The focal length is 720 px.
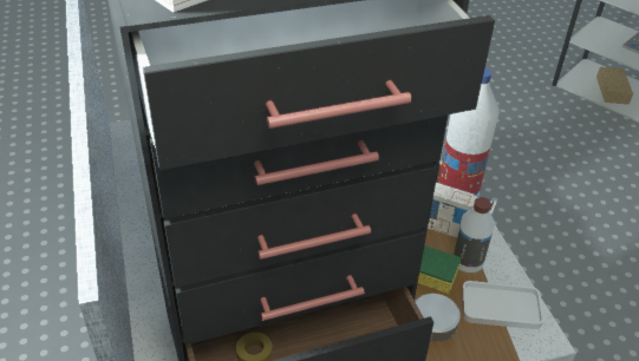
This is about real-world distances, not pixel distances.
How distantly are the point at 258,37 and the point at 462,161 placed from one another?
0.630 m

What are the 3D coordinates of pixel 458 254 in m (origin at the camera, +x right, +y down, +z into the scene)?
(0.261, 0.138, 1.328)

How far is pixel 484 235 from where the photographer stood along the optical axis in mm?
1275

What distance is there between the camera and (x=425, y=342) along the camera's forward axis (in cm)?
112.8

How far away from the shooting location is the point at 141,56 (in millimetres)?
729

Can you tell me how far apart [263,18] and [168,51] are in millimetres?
118

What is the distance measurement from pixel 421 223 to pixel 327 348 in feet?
0.756

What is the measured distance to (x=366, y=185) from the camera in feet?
3.126

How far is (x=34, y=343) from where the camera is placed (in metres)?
2.047

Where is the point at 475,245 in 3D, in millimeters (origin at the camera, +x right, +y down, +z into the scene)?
(284, 119, 1292)

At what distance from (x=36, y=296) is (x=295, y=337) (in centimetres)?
126.0

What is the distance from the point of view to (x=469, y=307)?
1274 mm

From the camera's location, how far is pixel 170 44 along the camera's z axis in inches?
32.91

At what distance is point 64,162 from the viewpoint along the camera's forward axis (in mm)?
2638

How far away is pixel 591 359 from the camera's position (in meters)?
2.045

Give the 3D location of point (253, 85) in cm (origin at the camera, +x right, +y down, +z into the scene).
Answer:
(-6.5, -9.4, 71.5)
